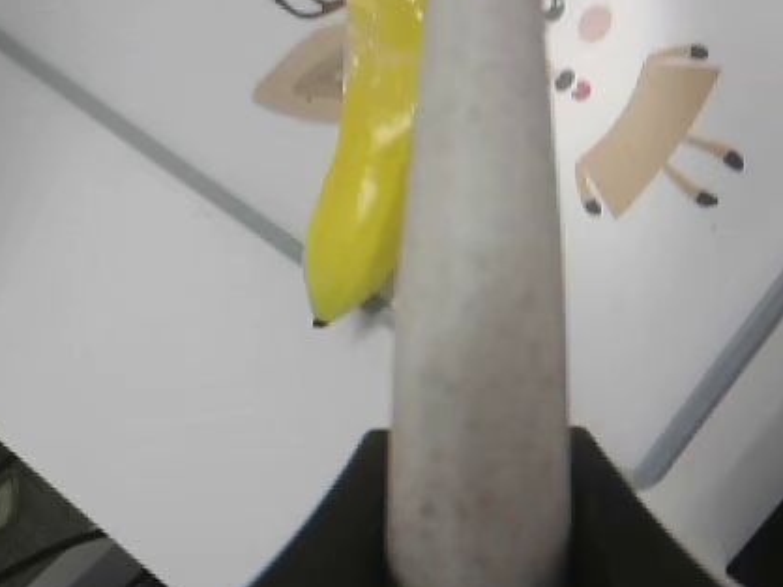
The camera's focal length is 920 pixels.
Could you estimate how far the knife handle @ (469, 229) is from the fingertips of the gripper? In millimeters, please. about 45mm
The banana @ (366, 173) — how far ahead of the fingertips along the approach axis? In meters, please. about 0.204m
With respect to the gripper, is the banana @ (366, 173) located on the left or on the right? left
